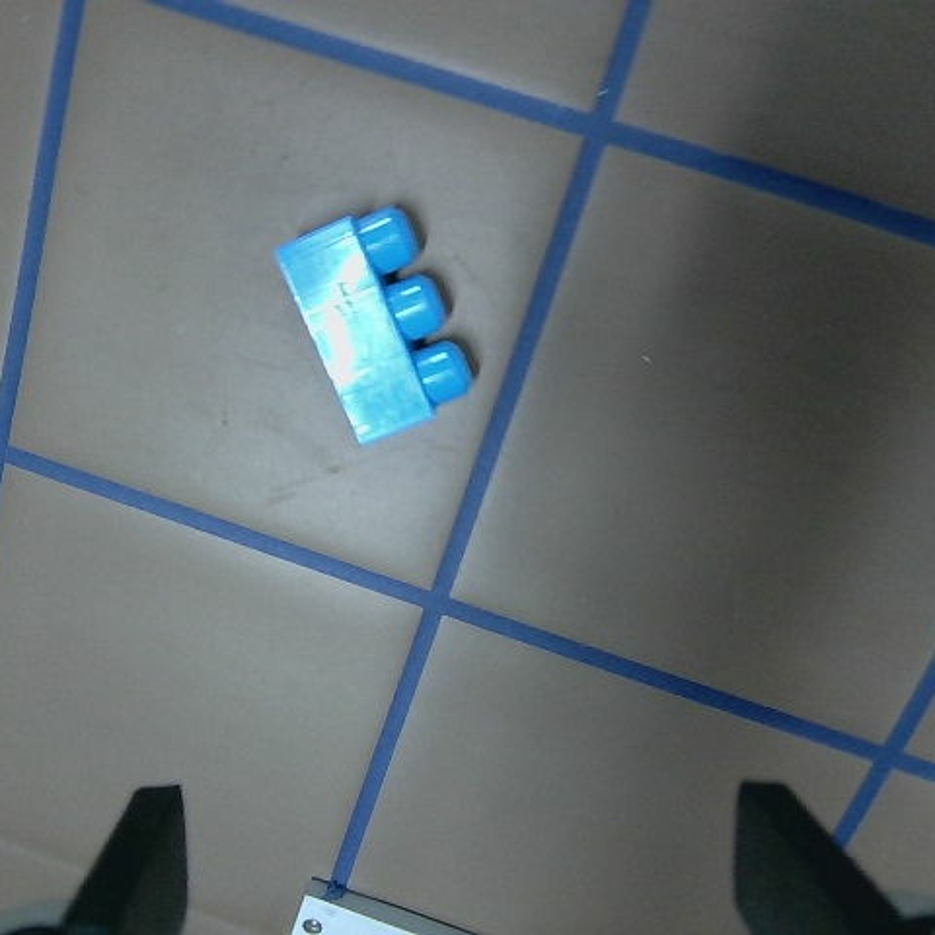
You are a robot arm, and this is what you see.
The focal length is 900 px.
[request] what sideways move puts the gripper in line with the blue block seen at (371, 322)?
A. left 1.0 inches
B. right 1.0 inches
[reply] A.
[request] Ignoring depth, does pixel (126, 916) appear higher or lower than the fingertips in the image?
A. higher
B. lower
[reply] B.
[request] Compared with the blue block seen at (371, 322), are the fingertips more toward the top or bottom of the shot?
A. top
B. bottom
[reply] B.
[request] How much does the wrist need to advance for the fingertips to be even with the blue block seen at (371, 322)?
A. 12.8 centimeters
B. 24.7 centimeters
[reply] B.
